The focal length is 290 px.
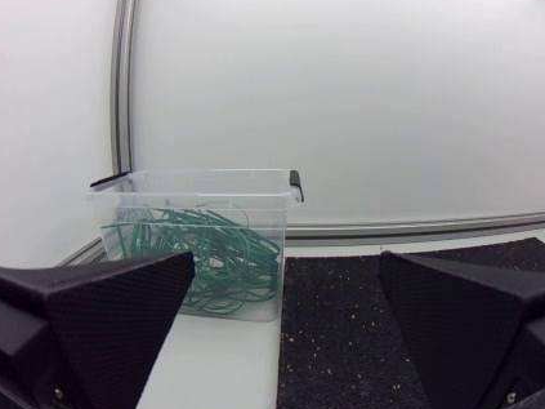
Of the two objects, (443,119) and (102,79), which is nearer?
(102,79)

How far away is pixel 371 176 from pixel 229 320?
42.7cm

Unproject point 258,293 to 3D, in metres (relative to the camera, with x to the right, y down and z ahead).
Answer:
(-0.018, 0.111, 0.352)

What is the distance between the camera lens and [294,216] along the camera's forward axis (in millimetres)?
647

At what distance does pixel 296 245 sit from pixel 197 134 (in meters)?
0.322

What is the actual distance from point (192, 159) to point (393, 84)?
475 millimetres

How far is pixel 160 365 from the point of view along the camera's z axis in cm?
27.1

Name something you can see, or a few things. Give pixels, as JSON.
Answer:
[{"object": "transparent bin", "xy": [195, 183]}, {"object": "looped ties", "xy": [201, 248]}]

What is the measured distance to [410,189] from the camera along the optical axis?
2.009 feet

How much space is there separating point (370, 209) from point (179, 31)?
596 mm

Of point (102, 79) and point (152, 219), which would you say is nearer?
point (152, 219)

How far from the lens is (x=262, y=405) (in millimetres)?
227

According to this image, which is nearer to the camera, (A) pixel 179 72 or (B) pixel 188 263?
(B) pixel 188 263

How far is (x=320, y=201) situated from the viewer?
635 mm

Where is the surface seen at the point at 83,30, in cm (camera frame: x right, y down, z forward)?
(-38.2, -33.1, 41.1)

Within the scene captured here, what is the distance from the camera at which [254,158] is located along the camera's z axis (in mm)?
620

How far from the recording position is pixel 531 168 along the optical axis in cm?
56.9

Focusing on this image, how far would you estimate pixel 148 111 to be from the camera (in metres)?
0.609
